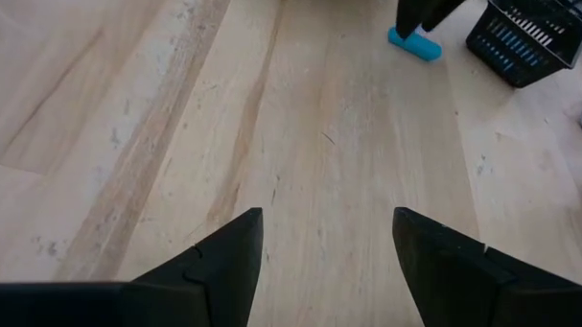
Query: Find the depth of the surface at (348, 105).
Result: ~25.9 centimetres
Query: From where the camera is, is the surface at (40, 144) the more distant one compared to the surface at (542, 231)?
Result: No
Query: Camera distance of the surface at (177, 161)?
Result: ~18.8 centimetres
